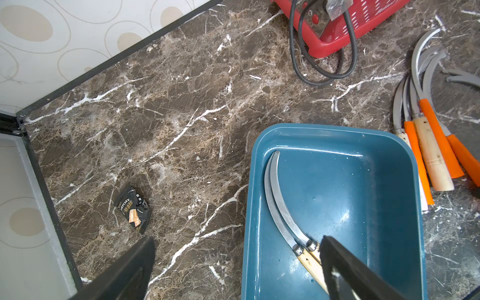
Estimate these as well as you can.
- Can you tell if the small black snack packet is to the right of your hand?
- No
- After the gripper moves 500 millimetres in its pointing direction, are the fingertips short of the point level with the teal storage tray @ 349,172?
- No
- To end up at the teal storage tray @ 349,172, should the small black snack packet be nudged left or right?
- Right
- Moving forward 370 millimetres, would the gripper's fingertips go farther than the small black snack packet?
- Yes
